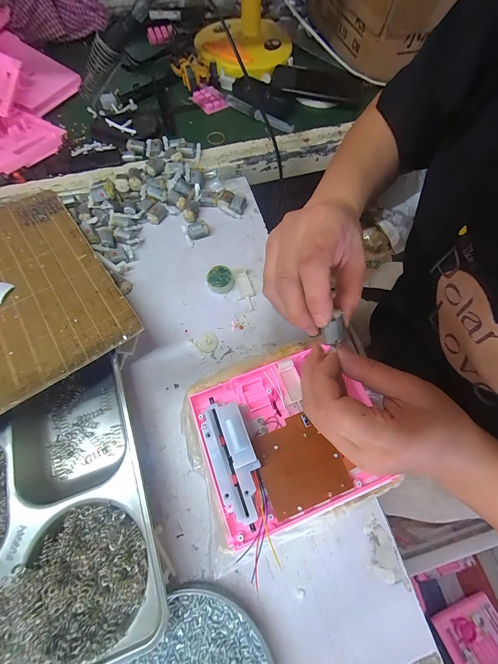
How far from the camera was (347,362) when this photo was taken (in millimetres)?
196

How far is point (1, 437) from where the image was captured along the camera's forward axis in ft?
0.842

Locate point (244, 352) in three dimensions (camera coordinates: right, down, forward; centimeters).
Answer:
(-0.5, 2.5, 32.6)

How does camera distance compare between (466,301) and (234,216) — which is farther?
(234,216)

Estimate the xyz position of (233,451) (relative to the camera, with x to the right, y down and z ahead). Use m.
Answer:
(-0.013, 0.097, 0.222)

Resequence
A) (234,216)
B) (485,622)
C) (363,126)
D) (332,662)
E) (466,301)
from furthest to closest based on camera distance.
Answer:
(485,622) → (234,216) → (363,126) → (332,662) → (466,301)

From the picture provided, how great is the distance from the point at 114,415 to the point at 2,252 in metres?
0.249

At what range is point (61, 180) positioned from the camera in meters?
0.408

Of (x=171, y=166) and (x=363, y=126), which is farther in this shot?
(x=171, y=166)

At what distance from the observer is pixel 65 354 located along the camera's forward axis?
0.262 meters

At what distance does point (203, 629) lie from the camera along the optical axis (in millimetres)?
222

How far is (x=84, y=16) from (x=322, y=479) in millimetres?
932

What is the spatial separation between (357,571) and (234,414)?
7.26 inches

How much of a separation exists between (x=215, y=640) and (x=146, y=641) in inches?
2.29

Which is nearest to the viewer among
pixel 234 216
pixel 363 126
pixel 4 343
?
pixel 4 343

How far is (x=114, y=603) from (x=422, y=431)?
255 mm

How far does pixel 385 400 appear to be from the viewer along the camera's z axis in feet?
0.631

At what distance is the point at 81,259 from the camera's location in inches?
13.06

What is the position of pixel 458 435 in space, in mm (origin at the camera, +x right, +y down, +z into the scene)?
(134, 66, 176)

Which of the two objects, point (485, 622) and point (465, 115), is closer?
point (465, 115)

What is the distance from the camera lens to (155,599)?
0.684ft

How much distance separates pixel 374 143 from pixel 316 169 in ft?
0.680

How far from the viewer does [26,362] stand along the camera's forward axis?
261 millimetres
